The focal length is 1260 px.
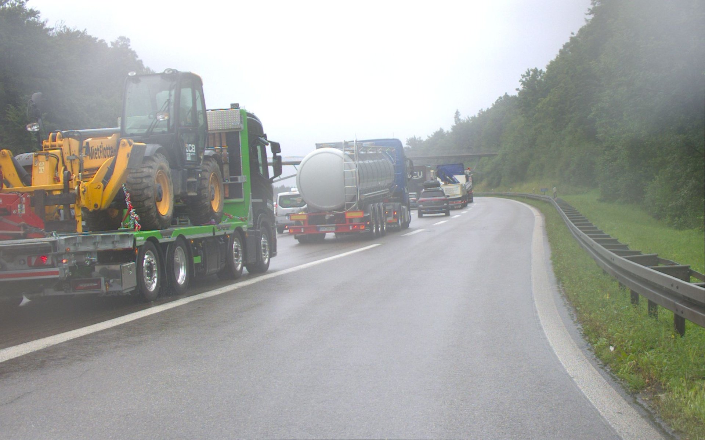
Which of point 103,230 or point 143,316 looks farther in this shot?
point 103,230

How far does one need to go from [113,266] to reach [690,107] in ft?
112

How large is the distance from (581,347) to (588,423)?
13.4ft

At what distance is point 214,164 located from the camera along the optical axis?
21.4 metres

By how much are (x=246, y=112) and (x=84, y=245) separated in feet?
26.7

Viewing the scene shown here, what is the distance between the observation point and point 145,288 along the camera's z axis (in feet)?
57.5

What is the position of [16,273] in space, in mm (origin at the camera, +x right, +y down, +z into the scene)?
(-3971, 684, 14962)

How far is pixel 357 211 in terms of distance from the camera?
3891 centimetres

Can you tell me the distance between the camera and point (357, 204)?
39414mm

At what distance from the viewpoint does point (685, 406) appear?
8.54 metres

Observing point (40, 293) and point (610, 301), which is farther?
point (40, 293)

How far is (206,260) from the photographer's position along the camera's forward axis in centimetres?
2042

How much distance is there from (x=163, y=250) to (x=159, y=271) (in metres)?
0.34

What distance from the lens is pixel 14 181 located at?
18.5 metres

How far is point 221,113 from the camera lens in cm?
2344

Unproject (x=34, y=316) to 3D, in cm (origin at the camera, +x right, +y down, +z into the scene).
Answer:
(-374, 119, 1489)

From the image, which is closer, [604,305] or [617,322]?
[617,322]

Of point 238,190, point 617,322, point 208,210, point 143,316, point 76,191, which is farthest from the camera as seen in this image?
point 238,190

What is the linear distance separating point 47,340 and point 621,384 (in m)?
6.24

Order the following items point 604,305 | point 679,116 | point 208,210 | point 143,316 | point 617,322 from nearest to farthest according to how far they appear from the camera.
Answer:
point 617,322, point 604,305, point 143,316, point 208,210, point 679,116

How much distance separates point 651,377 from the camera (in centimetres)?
1007

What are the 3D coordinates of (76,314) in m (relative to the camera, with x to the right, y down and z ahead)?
(-3.26, 1.17, 14.98)

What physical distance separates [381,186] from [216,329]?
3005 centimetres
